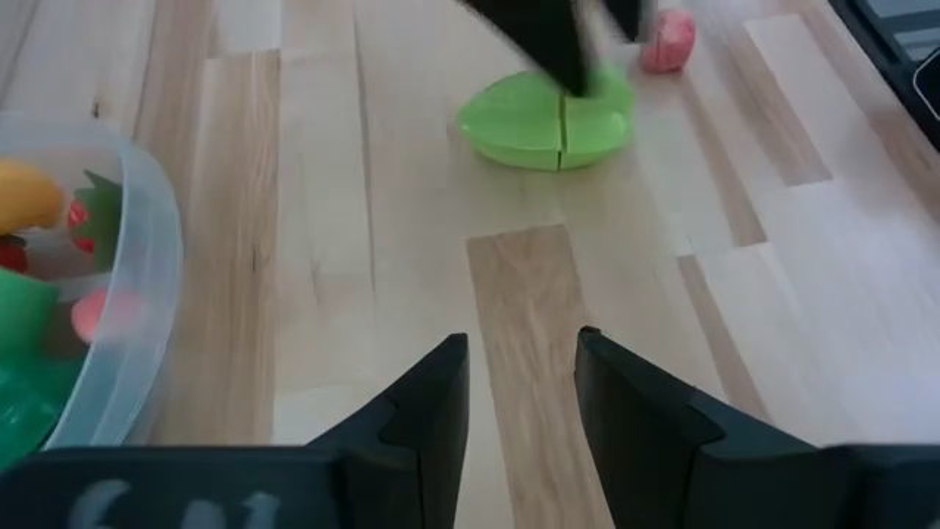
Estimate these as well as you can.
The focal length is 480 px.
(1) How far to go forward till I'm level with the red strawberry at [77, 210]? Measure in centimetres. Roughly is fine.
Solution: 9 centimeters
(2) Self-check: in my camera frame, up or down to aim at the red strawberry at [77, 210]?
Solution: Up
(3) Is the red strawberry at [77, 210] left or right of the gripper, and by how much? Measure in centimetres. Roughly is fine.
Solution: 17 centimeters left
